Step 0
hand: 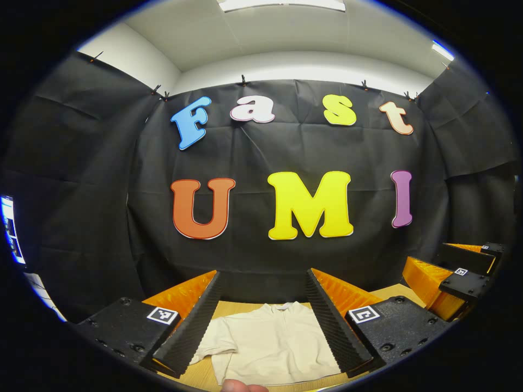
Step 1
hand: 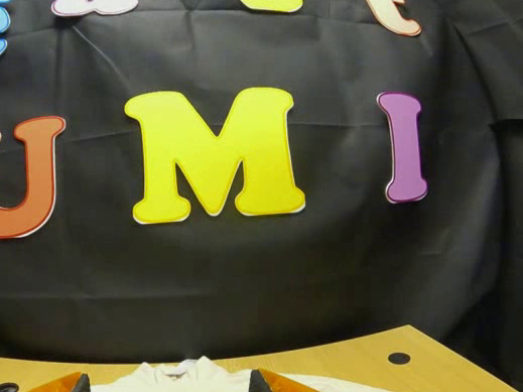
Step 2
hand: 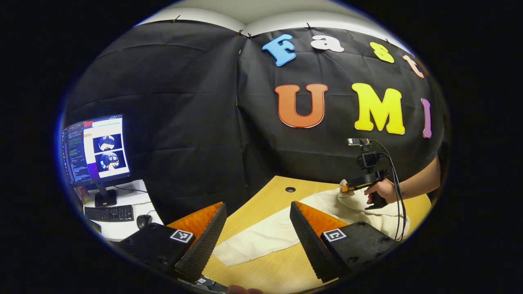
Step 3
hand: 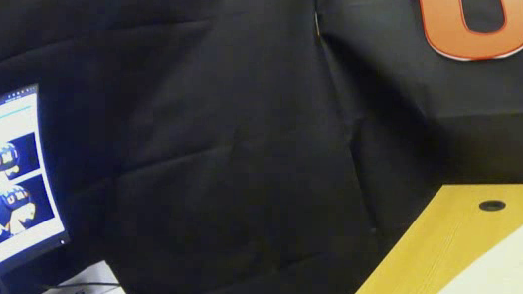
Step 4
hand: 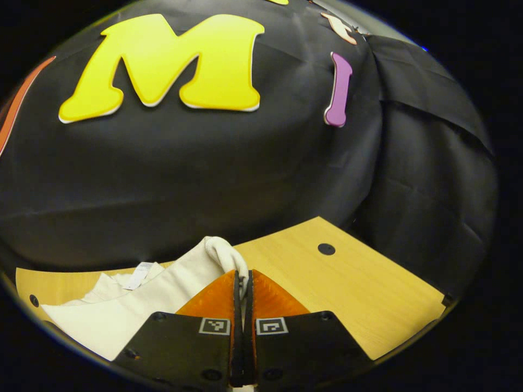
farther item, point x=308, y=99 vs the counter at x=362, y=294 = Point x=308, y=99.
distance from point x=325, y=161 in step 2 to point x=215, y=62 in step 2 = 97.6 centimeters.
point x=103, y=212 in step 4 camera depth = 20.5 centimeters.
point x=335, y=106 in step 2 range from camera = 58.2 centimeters.
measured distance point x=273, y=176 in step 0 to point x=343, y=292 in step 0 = 61.3 centimeters.
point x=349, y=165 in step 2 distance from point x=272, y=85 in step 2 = 71.1 centimeters.
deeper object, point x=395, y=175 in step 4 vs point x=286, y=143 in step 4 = Point x=395, y=175 in step 4.
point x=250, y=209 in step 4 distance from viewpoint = 40.7 centimeters.
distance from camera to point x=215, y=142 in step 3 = 71.8 centimeters.
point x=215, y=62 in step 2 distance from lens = 63.7 centimeters.
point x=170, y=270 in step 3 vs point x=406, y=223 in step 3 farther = Point x=406, y=223 in step 3.
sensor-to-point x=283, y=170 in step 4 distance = 40.4 centimeters.
